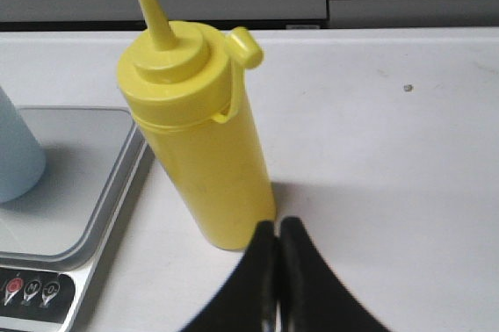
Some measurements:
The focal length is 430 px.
1. If a background remover erased everything farther away than the nearer of the cup seen at [22, 154] and the bottle seen at [180, 74], would the cup seen at [22, 154] be erased?
yes
2. Suppose the lens faces north horizontally: is the scale seen at [55, 228] more to the west or east of the image centre?
west
3. Is the cup seen at [22, 154] less or more of a hazard to an arm working on the left side of the view than to one on the right?
more
4. If both were the same real size, which would look smaller in the photo: the cup seen at [22, 154] or the bottle seen at [180, 74]?
the cup
